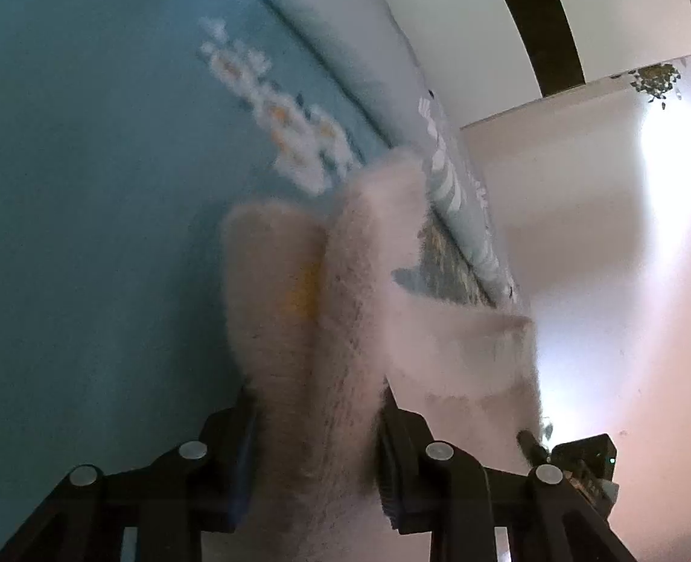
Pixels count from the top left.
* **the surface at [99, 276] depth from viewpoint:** 121 mm
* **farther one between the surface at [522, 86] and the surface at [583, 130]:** the surface at [583, 130]
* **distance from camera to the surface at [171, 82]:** 183 mm
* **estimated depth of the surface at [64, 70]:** 118 mm
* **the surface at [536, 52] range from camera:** 1439 mm
